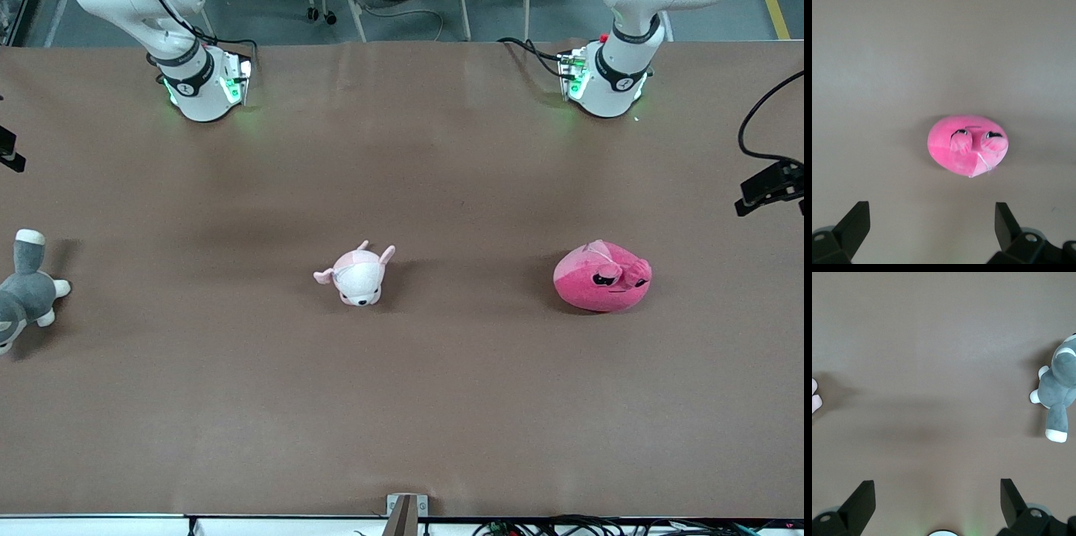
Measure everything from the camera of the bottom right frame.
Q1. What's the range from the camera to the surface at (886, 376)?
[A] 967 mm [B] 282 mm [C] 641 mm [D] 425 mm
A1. [C]

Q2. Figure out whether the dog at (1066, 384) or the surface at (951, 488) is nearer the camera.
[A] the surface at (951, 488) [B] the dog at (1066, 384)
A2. [B]

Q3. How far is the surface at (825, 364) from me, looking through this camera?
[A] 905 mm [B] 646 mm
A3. [B]

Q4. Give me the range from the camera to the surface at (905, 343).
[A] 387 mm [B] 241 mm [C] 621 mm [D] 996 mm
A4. [C]

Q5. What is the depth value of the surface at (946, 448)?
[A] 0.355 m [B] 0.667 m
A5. [B]

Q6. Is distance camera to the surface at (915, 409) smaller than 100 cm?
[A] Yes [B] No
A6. [A]

